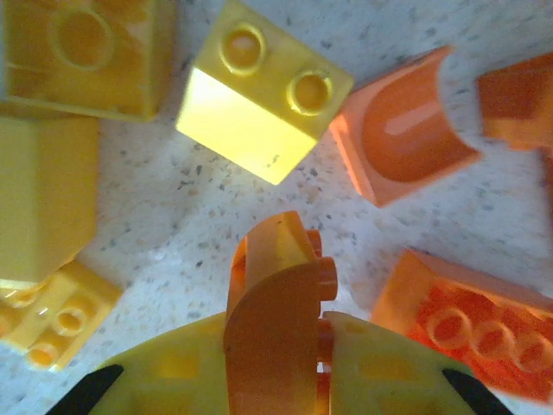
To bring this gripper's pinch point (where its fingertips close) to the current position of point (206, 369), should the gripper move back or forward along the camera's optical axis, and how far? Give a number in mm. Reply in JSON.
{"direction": "back", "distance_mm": 31}

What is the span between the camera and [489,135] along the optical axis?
4.11 inches

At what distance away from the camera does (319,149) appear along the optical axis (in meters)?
0.10

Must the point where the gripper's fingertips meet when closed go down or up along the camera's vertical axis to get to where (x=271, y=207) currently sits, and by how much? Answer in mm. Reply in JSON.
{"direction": "up", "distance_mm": 34}

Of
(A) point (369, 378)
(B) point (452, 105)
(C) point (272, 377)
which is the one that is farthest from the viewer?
(B) point (452, 105)

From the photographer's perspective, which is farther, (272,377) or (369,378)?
(272,377)

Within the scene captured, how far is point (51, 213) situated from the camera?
0.08 metres

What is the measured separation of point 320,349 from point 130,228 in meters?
0.07

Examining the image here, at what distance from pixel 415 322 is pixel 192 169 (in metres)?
0.08

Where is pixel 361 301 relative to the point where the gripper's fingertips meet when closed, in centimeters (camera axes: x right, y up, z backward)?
(3.0, 0.0, -2.8)

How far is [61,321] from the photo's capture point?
0.331 feet

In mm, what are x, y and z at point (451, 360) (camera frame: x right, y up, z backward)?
(34, -30, -65)

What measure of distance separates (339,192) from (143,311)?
0.08m

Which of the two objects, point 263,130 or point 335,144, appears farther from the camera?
point 335,144

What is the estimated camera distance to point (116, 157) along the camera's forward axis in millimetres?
101

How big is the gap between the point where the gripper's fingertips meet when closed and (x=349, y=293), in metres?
0.04

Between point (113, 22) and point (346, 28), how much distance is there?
0.199 ft

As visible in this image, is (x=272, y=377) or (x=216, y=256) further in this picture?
(x=216, y=256)

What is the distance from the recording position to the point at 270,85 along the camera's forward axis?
0.07 meters

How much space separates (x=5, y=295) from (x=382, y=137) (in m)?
0.12

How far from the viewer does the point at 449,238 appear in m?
0.12

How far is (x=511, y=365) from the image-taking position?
0.358ft

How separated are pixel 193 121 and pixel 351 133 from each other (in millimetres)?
39

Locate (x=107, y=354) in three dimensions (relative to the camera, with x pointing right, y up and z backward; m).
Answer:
(-0.061, -0.053, -0.120)

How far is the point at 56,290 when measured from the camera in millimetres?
101

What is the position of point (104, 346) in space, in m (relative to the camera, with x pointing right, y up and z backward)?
(-0.061, -0.050, -0.119)

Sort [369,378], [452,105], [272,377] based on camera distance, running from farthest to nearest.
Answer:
[452,105]
[272,377]
[369,378]
